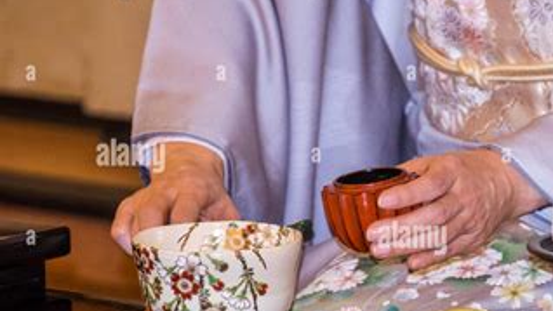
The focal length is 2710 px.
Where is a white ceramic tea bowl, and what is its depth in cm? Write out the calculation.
Location: (218, 280)
Opposite edges: (141, 282), (296, 278)
Span in the image = √((296 - 141)² + (282 - 278)²) = 155 px
Real span ≈ 11.9 cm
Depth = focal length · real span / span in the image = 2710 · 11.9 / 155 = 208.1 cm
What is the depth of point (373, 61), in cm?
282.2
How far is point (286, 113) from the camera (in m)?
2.787
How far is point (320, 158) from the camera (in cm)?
282.0
